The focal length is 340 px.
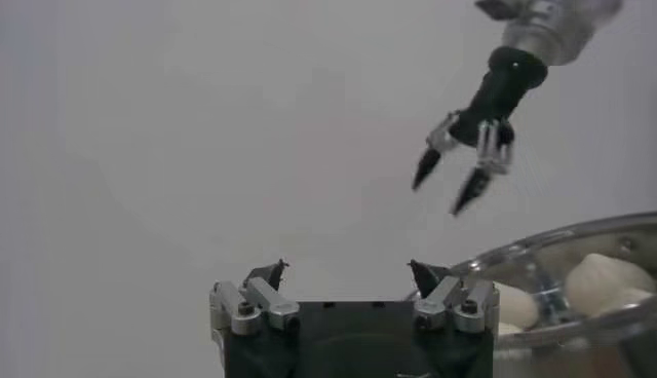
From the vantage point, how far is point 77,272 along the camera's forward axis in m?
0.588

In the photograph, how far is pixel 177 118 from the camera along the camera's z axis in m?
0.621

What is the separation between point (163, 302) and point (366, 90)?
0.542 meters

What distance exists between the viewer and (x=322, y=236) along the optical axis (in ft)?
2.055

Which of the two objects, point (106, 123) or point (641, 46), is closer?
point (106, 123)

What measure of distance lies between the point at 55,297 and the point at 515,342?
706 millimetres

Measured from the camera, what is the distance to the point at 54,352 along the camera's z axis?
577 millimetres

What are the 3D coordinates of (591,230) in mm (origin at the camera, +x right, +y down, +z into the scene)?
(312, 48, 398)

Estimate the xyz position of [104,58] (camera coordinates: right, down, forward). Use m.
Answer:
(-0.416, -0.243, 0.615)

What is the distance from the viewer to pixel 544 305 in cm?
40.1

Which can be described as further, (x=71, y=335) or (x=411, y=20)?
(x=411, y=20)

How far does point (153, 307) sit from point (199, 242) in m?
0.138

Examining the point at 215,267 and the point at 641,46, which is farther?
the point at 641,46

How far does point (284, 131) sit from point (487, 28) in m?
0.472

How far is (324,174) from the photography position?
2.091 ft

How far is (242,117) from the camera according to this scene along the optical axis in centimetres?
63.3

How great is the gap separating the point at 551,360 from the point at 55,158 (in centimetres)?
75.3

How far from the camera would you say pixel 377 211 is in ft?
2.091

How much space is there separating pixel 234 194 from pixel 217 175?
48mm

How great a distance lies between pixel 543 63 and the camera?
367 millimetres

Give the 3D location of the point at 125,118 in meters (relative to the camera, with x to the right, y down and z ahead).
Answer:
(-0.373, -0.131, 0.612)
